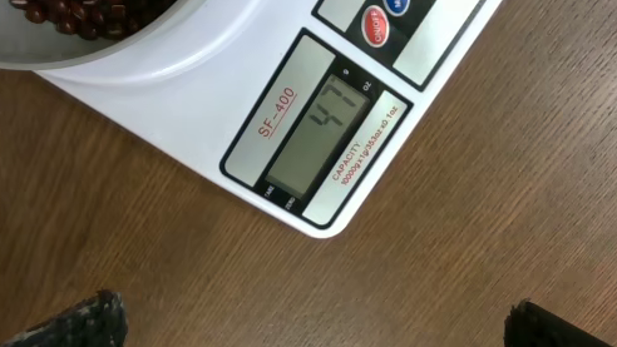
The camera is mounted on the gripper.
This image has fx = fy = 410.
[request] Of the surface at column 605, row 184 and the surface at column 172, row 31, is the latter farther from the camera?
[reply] No.
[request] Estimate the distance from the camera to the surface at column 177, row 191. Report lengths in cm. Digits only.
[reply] 19.9
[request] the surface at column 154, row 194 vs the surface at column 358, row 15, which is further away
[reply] surface at column 154, row 194
